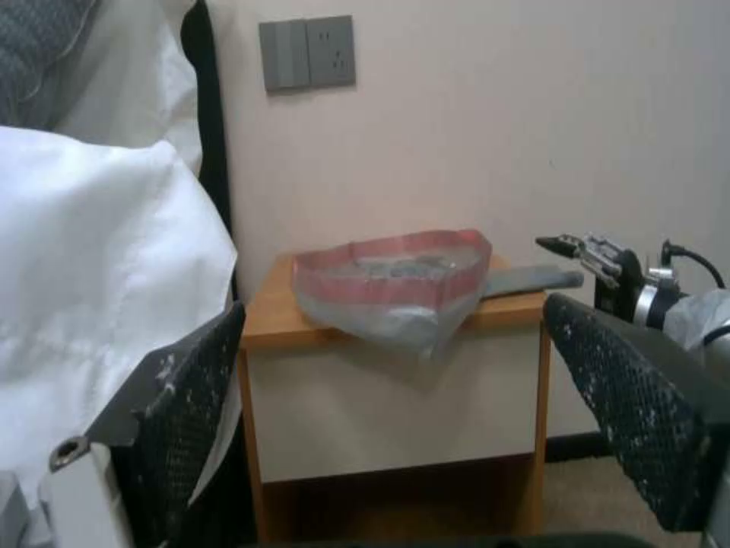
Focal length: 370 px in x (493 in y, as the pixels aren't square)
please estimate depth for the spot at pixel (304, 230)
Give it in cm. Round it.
Approximately 75 centimetres

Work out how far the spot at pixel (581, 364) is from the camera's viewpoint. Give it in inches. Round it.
Approximately 4 inches

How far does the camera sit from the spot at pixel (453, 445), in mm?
Approximately 497 millimetres

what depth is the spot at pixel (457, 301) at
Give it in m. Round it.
Approximately 0.39 metres

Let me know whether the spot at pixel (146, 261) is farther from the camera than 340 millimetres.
No

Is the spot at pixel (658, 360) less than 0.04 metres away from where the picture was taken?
No

